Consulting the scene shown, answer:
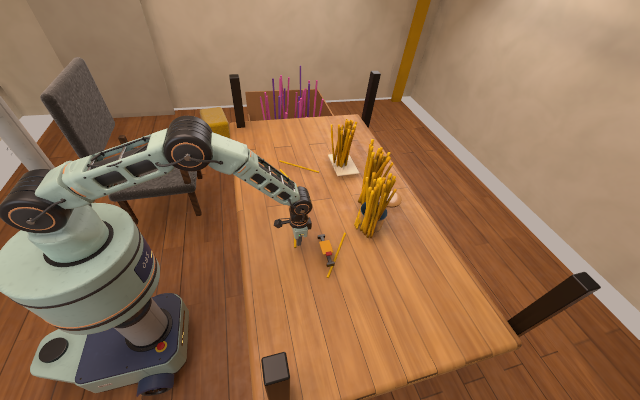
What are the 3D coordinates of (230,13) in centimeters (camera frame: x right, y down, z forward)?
(-87.3, -182.0, 270.8)

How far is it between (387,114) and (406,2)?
1.187 m

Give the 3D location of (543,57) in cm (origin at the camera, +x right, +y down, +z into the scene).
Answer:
(175.7, -112.0, 218.2)

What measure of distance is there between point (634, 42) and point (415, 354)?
231.0 cm

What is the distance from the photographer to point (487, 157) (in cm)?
281.2

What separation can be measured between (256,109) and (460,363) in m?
2.544

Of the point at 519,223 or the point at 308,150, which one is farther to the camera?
the point at 519,223

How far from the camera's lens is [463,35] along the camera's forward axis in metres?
2.895

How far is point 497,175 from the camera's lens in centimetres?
272.7

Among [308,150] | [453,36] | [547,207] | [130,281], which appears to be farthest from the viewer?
[453,36]

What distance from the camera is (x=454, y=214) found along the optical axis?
2.330 meters

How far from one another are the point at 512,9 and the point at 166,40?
316.9cm

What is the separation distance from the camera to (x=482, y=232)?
2212 mm

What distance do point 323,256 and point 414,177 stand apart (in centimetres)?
185.5

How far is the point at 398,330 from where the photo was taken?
892mm

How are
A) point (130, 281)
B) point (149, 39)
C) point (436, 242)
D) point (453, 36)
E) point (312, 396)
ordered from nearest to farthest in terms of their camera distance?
point (312, 396), point (130, 281), point (436, 242), point (149, 39), point (453, 36)

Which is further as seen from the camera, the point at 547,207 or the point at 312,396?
the point at 547,207

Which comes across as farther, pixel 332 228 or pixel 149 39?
pixel 149 39

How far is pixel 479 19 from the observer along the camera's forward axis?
2687mm

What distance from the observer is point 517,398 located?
1425 millimetres

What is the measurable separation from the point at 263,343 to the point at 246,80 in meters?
3.042

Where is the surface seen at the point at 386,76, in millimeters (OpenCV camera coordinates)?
(866, -1609, 3616)

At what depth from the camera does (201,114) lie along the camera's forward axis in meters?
2.663
